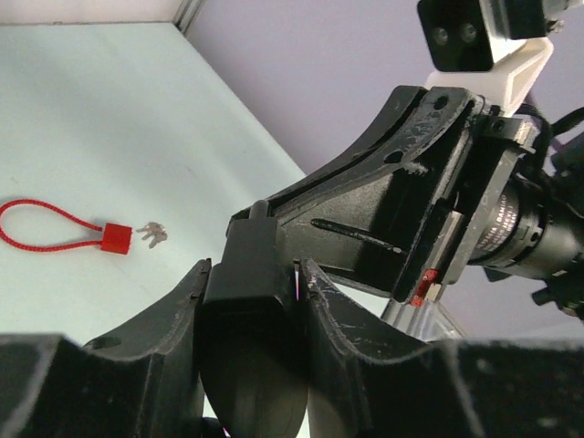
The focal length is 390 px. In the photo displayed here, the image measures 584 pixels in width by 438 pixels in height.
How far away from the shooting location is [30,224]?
403mm

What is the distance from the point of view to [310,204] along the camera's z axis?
176 mm

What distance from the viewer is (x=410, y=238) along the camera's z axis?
0.612 feet

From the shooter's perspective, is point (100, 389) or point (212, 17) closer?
point (100, 389)

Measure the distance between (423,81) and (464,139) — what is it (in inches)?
22.31

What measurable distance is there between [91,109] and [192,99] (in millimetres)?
202

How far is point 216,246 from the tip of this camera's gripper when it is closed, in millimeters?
417

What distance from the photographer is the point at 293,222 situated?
0.578ft

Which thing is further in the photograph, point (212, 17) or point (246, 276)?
point (212, 17)

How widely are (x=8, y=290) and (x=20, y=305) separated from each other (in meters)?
0.018

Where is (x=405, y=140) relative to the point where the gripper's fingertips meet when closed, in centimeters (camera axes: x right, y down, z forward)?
(6.4, -5.5, 3.6)

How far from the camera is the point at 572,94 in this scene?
60.4 centimetres

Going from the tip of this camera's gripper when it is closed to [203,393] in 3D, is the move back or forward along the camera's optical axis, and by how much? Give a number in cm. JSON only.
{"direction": "back", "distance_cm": 3.9}

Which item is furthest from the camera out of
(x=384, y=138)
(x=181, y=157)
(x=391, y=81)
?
(x=391, y=81)

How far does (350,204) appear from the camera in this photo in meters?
0.184

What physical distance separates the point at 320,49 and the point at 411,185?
637mm

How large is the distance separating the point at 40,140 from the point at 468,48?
47.9 centimetres

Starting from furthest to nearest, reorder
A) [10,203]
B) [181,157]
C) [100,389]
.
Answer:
1. [181,157]
2. [10,203]
3. [100,389]

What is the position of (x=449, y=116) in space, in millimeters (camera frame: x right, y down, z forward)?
(69, -45, 177)

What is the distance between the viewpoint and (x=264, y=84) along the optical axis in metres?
0.830

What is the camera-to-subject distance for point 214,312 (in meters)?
0.098

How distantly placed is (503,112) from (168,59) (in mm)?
677

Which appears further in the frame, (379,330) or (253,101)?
(253,101)

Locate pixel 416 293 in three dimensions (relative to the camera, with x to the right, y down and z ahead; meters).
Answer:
(0.058, 0.035, 0.187)

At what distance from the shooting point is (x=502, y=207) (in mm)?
202

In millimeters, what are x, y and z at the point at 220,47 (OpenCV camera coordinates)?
(-158, -374, 847)

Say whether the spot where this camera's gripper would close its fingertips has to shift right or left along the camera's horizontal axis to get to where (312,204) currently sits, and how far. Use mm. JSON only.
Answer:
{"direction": "right", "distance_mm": 21}
